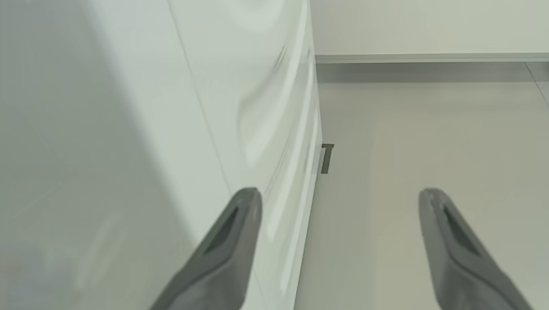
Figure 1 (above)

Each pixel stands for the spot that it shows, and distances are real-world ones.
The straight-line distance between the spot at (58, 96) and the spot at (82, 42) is 1.1 inches.
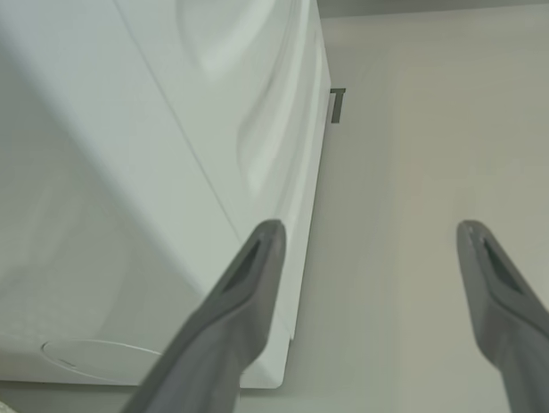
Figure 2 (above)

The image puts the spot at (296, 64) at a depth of 18.0 inches.
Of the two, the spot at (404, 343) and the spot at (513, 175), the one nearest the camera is the spot at (404, 343).
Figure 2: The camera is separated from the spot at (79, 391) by 16.4 inches.
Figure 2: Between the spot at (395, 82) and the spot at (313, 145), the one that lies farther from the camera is the spot at (395, 82).
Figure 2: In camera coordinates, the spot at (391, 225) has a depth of 18.8 inches.
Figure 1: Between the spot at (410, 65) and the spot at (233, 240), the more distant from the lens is the spot at (410, 65).
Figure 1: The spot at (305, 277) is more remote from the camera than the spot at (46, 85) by 14.1 inches.
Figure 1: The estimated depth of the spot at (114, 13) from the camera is 6.1 inches.
